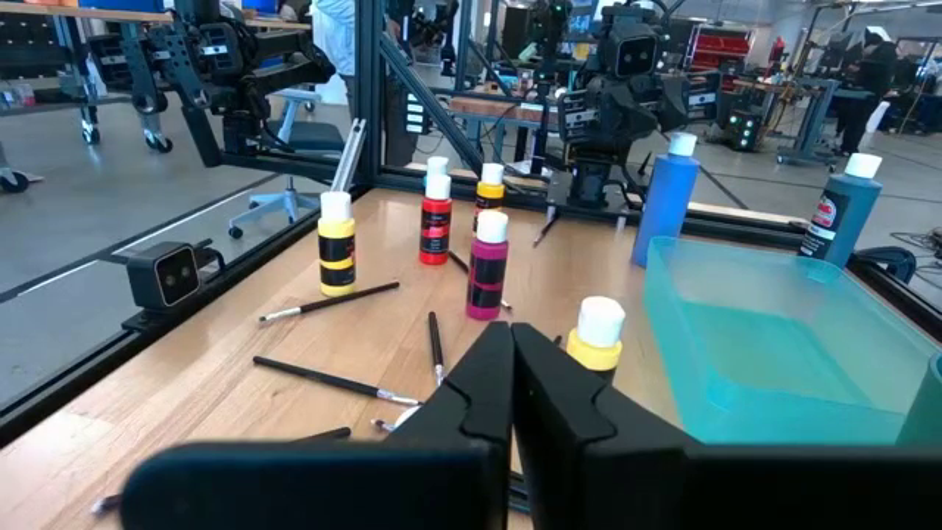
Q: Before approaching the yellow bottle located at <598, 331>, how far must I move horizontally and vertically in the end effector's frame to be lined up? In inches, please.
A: 2.7 in to the right; 3.4 in down
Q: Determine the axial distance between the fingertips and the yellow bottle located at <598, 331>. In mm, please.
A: 163 mm
